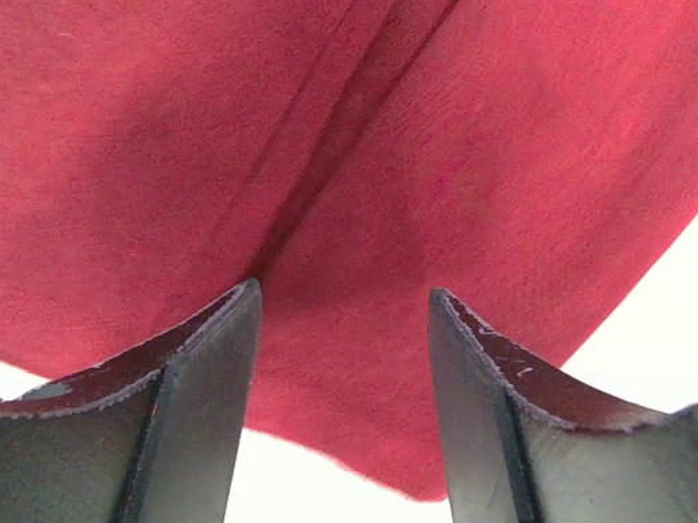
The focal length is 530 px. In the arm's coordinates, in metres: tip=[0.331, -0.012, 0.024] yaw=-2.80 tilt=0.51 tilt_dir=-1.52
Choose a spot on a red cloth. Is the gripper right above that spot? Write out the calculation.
Red cloth: at (363, 105)
Spot straight below the gripper: (338, 277)
Offset right in the image ≈ 0.007 m
Offset up in the image ≈ 0.052 m
Image right, in the arm's axes = (cos(yaw), sin(yaw)) = (cos(-2.80), sin(-2.80)) = (-0.942, -0.335)
Image up, in the arm's axes = (-sin(yaw), cos(yaw)) = (0.335, -0.942)
Move = offset right * image right + offset up * image up = 0.007 * (-0.942, -0.335) + 0.052 * (0.335, -0.942) = (0.011, -0.051) m
New position = tip + move = (0.331, -0.012) + (0.011, -0.051) = (0.342, -0.063) m
Length of the move = sqrt(0.011^2 + (-0.051)^2) = 0.052 m
Lined up (within 0.02 m)? 0.052 >= 0.02, so no
